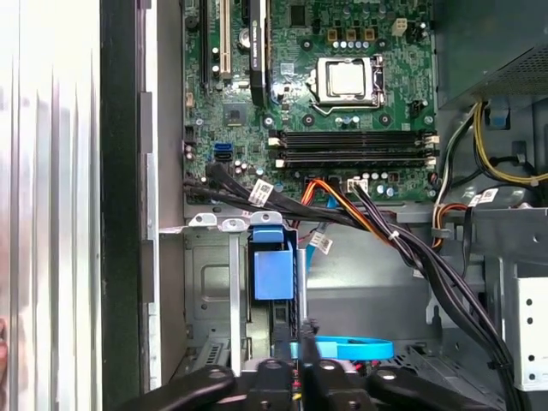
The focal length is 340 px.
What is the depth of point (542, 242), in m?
0.205
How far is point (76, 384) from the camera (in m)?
0.334
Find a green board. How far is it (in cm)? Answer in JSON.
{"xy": [408, 62], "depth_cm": 33.3}
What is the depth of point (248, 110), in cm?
32.7
